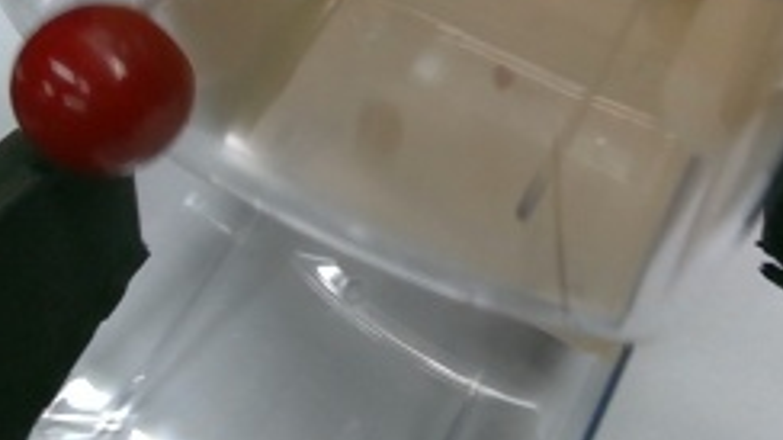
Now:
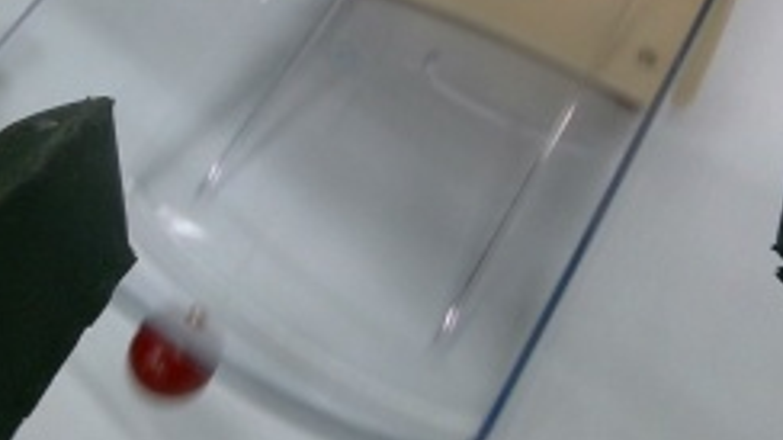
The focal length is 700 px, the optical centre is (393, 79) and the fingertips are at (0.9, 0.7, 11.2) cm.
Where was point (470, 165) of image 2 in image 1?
[391, 404]
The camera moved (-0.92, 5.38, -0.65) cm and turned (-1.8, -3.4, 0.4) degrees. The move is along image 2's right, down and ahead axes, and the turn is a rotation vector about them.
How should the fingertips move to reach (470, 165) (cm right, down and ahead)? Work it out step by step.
Same point in image 1: (391, 404)
Lens distortion: small
Corrected for the turn = (391, 404) rotated by (1.8, 3.4, -0.4) degrees = (434, 378)
Shift in y = 378 - 165 = 213 px
Pixels from centre = 378 - 79 = 299 px
Depth = (focal length × move down - pixels from centre × move ahead) / shift = (700 × 5.38 - 299 × (-0.65)) / 213 = (3766 - (-194.35)) / 213 = 3960.35 / 213 = 18.6 cm
Right of the camera = (x - centre x) × depth / focal length = (470 - 393) × 18.6 / 700 = 2.0 cm
Down from the camera = (y - centre y) × depth / focal length = (165 - 79) × 18.6 / 700 = 2.3 cm
From the fingertips = (right, down, depth) - fingertips = (2.0, 2.3, 18.6) - (0.9, 0.7, 11.2) = (1.1, 1.6, 7.4) cm
Between the fingers? no
